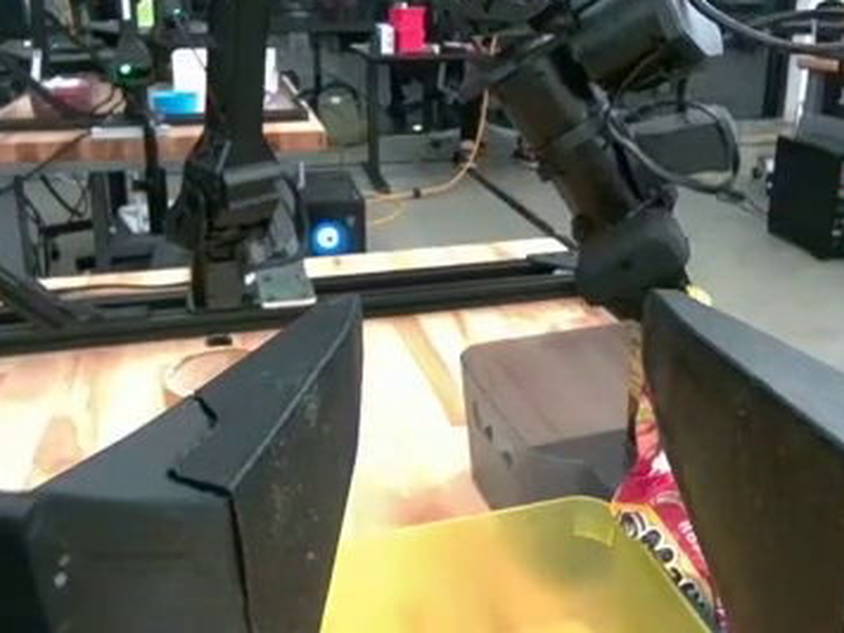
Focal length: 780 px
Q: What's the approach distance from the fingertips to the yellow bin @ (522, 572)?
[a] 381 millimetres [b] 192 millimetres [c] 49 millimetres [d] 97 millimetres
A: b
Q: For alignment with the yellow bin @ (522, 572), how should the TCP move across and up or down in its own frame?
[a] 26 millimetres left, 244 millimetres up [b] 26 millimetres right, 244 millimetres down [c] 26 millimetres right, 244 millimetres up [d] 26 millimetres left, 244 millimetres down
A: b
